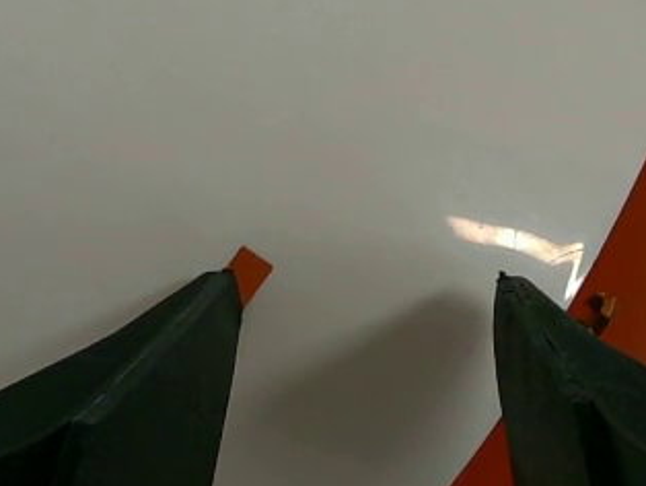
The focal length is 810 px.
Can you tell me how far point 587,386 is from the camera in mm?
90

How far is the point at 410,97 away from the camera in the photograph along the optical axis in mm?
160

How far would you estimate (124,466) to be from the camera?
0.314 ft

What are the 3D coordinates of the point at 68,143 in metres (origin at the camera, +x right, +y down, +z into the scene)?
(-0.047, -0.019, 0.153)

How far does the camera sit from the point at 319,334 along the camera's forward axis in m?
0.161

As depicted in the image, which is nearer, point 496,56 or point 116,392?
point 116,392

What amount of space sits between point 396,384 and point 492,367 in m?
0.020

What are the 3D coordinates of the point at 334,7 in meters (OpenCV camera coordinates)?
(0.002, -0.047, 0.159)

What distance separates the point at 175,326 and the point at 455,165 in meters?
0.069

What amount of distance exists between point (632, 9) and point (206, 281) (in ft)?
0.365

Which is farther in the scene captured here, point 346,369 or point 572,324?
point 346,369

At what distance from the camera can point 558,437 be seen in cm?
9.4

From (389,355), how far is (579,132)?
6.1 centimetres

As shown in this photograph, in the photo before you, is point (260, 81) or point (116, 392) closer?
point (116, 392)

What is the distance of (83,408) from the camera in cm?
8.9

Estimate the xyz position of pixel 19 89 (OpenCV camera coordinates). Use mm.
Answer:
(-55, -28, 151)

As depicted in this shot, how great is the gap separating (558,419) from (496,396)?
74mm

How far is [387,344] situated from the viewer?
16.2 cm

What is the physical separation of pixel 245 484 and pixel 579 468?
9.5 centimetres

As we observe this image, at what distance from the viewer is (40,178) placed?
153mm

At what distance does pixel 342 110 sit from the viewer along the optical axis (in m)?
0.158
